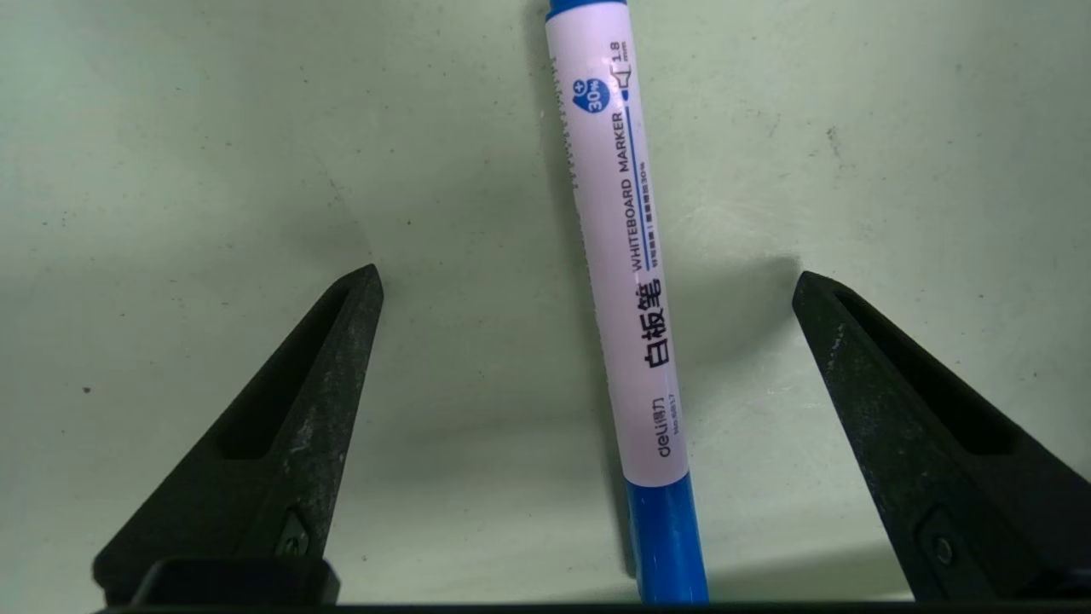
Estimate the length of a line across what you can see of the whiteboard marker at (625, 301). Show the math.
Real size ≈ 1.5 cm
Opposite edges: (595, 306), (666, 295)
Size in the image = √((666 − 595)² + (306 − 295)²) = 72 px
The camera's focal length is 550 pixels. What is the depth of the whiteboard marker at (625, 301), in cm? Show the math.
Depth = focal length × real size ÷ size in the image = 550 × 1.5 ÷ 72 = 11.5 cm
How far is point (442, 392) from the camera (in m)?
0.132
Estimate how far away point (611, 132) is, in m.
0.103
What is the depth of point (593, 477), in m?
0.139
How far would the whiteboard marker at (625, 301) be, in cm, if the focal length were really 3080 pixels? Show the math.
Depth = focal length × real size ÷ size in the image = 3080 × 1.5 ÷ 72 = 64.2 cm
